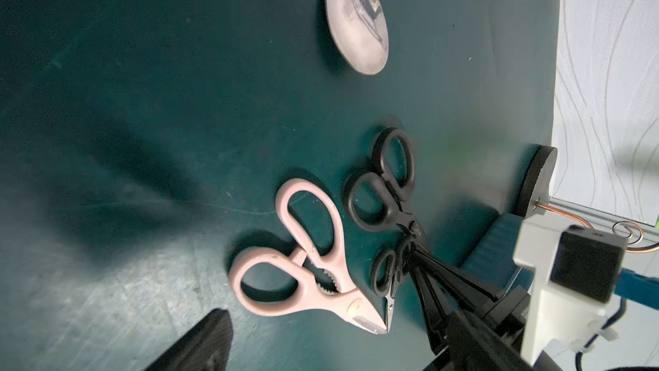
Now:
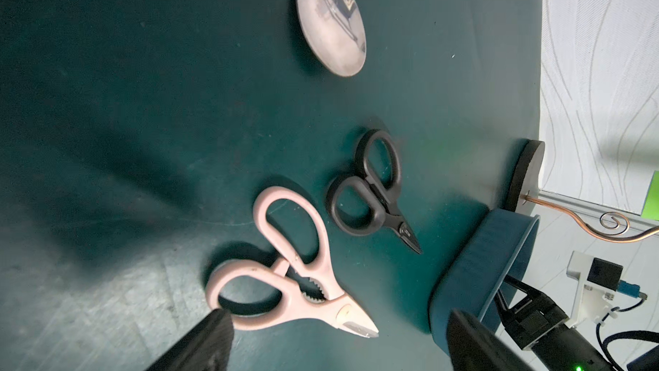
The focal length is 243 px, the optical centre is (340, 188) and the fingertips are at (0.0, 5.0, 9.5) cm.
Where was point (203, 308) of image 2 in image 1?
[225, 292]
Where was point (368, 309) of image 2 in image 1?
[377, 305]
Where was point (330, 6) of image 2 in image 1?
[356, 7]
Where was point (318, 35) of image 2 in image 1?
[344, 34]
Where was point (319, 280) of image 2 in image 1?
[333, 272]
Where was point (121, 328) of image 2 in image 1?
[152, 305]
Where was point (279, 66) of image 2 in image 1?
[306, 63]
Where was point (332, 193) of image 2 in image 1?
[350, 188]
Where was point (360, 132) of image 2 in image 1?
[378, 130]
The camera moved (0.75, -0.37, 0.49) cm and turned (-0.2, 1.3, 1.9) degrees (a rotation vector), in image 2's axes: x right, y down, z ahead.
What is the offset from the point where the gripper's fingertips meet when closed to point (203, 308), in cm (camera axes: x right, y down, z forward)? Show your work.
Match in image 1: (225, 292)
Lens distortion: small
With the camera's turn undone = (225, 292) rotated by (0.2, -1.3, -1.9) degrees = (222, 296)
Shift in x = 222 − 203 = 19 px
Pixels from centre = 222 − 340 = -118 px
Depth = (focal length × move right − pixels from centre × move ahead) / shift = (243 × 0.75 − (-118) × 0.49) / 19 = (182.25 − (-57.82)) / 19 = 240.07 / 19 = 12.6 cm
Right of the camera ≈ -7.2 cm
Down from the camera ≈ 5.8 cm
From the fingertips = (right, down, depth) − fingertips = (-7.2, 5.8, 12.6) − (0.0, 5.0, 9.5) = (-7.2, 0.8, 3.1) cm
Between the fingers? no
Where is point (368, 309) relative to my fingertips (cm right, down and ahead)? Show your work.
Match in image 1: (377, 305)
Lens distortion: small
With the camera's turn undone = (377, 305) rotated by (0.2, -1.3, -1.9) degrees = (375, 302)
Shift in x = 375 − 368 = 7 px, too small to triangulate
Depth by eye ≈ 23.7 cm
Right of the camera ≈ 2.7 cm
Down from the camera ≈ 11.1 cm
From the fingertips = (right, down, depth) − fingertips = (2.7, 11.1, 23.7) − (0.0, 5.0, 9.5) = (2.7, 6.1, 14.2) cm
Between the fingers? no
